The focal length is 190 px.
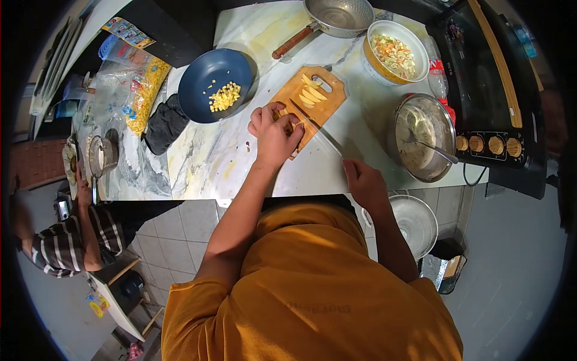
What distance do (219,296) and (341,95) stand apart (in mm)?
476

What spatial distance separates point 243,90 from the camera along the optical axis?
0.383 m

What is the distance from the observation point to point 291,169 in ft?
1.470

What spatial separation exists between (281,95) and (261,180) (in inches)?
8.12

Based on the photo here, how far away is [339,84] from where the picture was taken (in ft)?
1.277

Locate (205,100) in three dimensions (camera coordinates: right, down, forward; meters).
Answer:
(-0.219, -0.219, 0.400)

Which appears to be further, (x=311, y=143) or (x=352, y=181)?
(x=311, y=143)

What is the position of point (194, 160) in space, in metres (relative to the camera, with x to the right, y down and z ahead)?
(-0.260, -0.069, 0.447)

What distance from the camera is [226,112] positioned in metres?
0.410

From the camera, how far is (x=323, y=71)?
0.383m

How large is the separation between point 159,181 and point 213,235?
0.295 meters

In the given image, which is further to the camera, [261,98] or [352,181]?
[261,98]

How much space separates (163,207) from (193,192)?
36.67 inches

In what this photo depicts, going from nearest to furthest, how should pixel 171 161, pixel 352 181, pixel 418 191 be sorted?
1. pixel 352 181
2. pixel 171 161
3. pixel 418 191

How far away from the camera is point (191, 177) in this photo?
45.8 cm

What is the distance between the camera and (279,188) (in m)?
0.457

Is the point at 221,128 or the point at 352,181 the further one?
the point at 221,128

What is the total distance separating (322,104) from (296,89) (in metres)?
0.070

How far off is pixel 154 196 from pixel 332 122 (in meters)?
0.571

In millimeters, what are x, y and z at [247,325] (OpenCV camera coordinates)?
(-49, 159, 163)

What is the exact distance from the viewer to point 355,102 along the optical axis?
16.11 inches

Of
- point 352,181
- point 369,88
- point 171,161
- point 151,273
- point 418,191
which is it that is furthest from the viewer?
point 151,273

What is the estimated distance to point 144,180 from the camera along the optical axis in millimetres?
465
